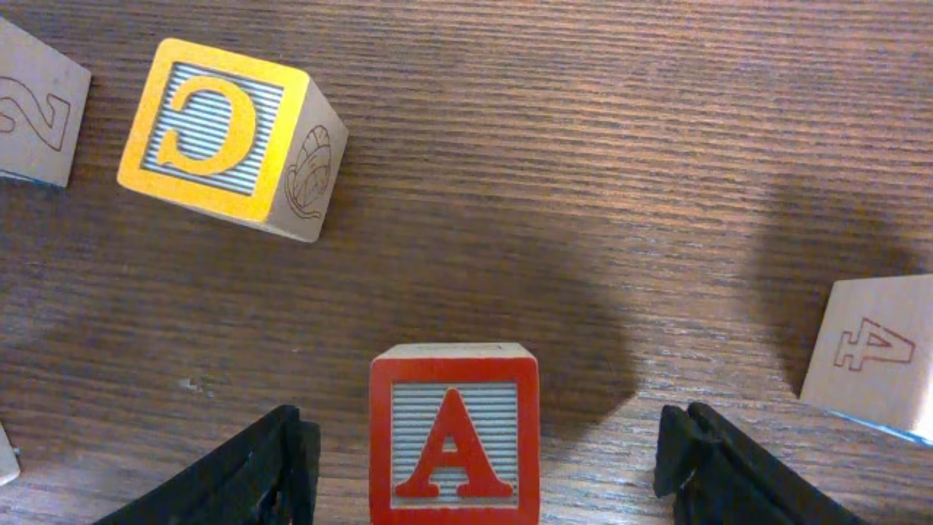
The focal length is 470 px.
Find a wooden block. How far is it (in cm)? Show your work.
Location: (44, 80)
Edge pixels: (45, 45), (45, 181)
Size in the image = 181 - 45 = 136 px
Actual size: about 3.1 cm
Distance from the camera = focal length * actual size / size in the image = 470 * 3.1 / 136 = 10.7 cm
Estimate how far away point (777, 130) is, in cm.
12.0
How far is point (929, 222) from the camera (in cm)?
11.7
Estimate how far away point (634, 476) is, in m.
0.11
